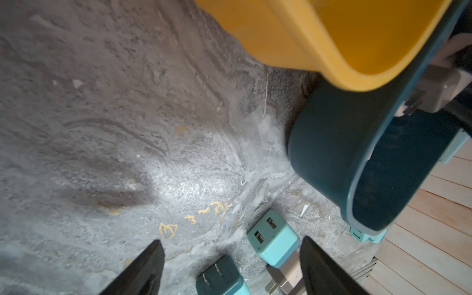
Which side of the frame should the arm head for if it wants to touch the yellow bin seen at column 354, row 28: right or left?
Right.
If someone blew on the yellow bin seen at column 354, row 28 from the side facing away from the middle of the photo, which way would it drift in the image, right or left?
Left.
